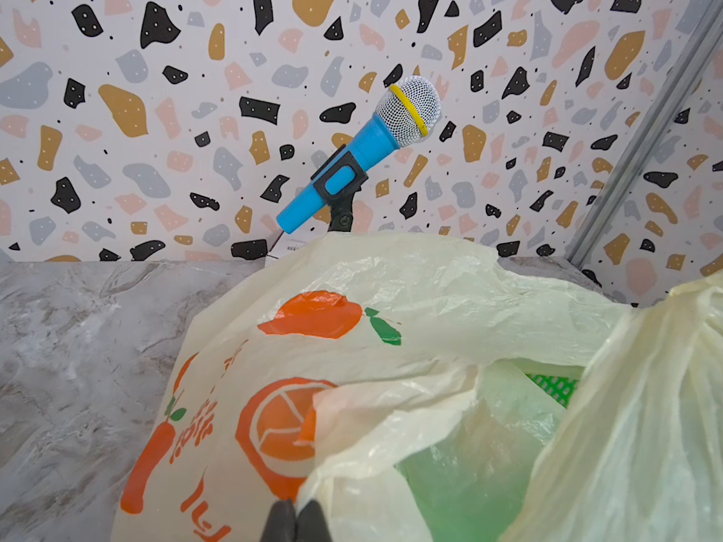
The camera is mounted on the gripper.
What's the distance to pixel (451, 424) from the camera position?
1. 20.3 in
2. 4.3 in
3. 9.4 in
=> 2. 4.3 in
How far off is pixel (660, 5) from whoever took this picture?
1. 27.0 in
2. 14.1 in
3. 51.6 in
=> 1. 27.0 in
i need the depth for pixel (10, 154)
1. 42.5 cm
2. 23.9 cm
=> 1. 42.5 cm
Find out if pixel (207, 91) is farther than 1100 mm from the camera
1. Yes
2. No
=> 2. No
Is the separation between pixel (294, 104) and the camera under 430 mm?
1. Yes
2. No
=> 2. No
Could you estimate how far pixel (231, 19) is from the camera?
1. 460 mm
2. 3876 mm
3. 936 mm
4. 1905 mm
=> 1. 460 mm
